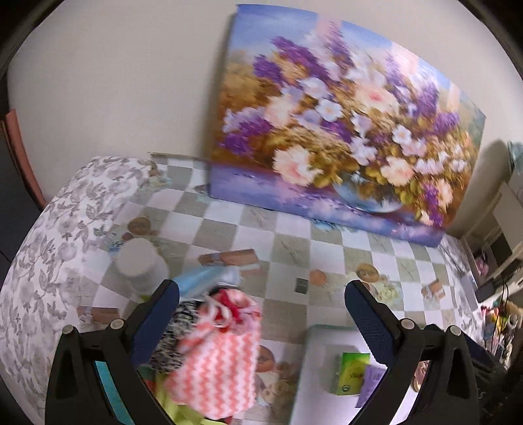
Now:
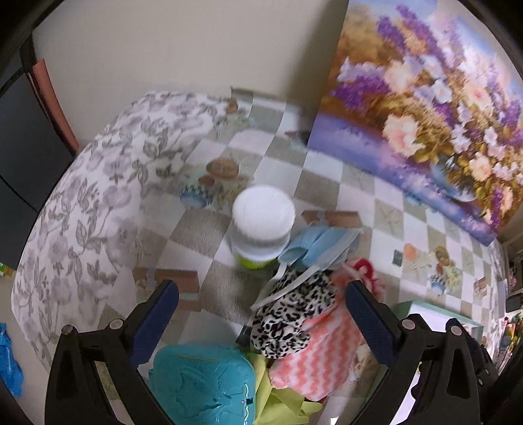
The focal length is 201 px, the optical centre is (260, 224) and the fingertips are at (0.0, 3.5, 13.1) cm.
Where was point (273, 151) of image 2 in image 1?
[181, 206]
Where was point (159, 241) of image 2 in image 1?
[93, 286]
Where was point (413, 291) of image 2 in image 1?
[326, 315]
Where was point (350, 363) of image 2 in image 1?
[246, 387]
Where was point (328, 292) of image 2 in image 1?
[191, 318]
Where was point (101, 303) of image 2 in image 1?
[56, 334]
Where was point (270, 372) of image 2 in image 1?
[164, 387]
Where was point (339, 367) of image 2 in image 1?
[231, 390]
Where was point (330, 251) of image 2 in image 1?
[199, 286]
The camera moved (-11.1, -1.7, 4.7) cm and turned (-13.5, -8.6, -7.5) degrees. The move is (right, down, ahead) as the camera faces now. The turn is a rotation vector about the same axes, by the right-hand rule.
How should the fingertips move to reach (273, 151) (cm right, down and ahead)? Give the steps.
Match in image 1: (181, 206)
Lens distortion: too large to triangulate
Estimated depth: about 32.5 cm
Right of the camera: about 2.2 cm
Down from the camera: about -12.4 cm
From the fingertips = (right, down, depth) - fingertips = (2.2, -12.4, 32.5) - (0.0, 3.5, 13.1) = (2.2, -15.9, 19.4) cm
If I closed now, would that point be between the fingertips? no
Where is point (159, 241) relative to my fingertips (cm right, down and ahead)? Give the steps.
Match in image 1: (93, 286)
Lens distortion: too large to triangulate
Estimated depth: about 24.4 cm
Right of the camera: about -13.6 cm
Down from the camera: about 2.3 cm
From the fingertips = (right, down, depth) - fingertips = (-13.6, 2.3, 24.4) - (0.0, 3.5, 13.1) = (-13.6, -1.2, 11.3) cm
If I closed now, would that point be between the fingertips? no
